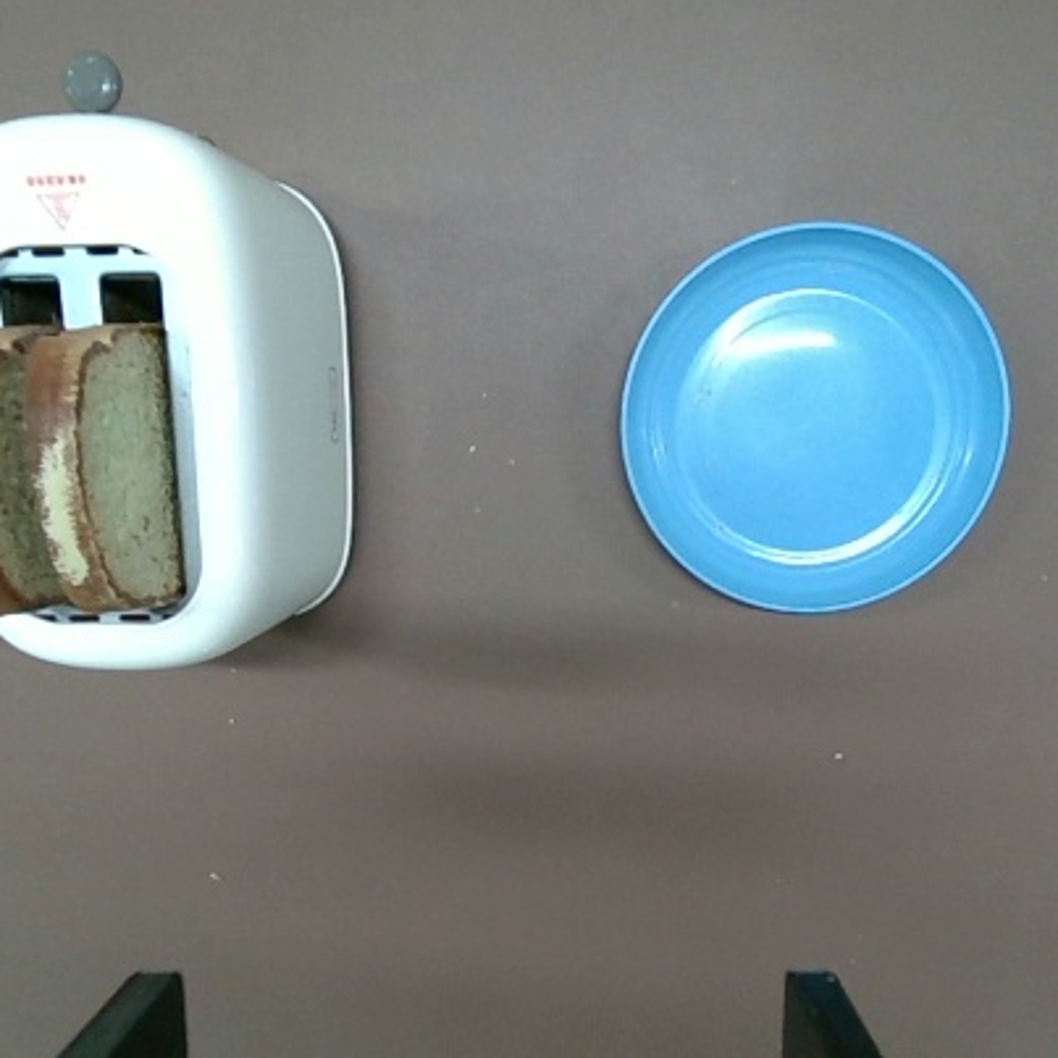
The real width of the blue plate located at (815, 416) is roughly 7.8 inches.
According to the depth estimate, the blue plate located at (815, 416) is 21.2 inches from the camera.
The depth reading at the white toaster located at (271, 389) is 16.9 inches.
